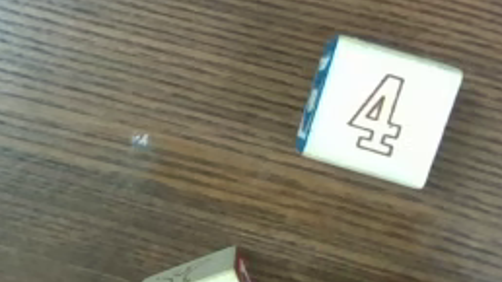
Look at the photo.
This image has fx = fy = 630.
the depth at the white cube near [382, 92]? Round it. 6 in.
